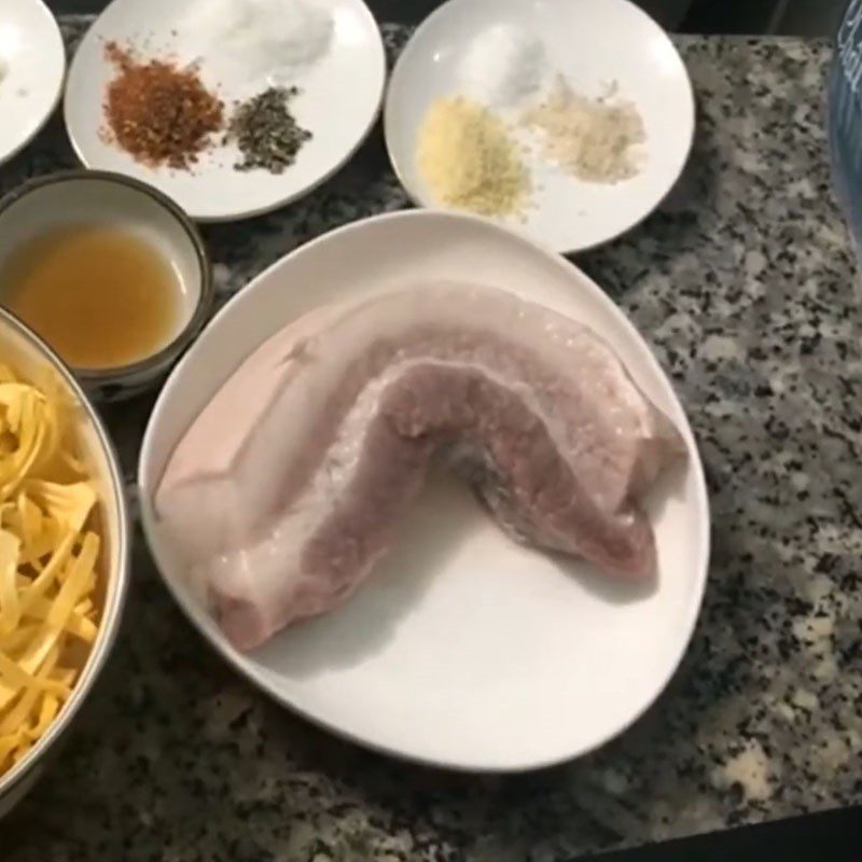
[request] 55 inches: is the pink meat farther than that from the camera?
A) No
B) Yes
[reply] A)
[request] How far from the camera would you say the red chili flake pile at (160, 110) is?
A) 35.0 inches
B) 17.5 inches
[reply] A)
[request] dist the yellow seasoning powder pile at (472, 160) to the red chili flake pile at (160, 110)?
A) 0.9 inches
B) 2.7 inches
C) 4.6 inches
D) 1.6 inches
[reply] C)
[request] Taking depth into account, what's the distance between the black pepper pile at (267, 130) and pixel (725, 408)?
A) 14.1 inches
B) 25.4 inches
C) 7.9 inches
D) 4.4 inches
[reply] C)
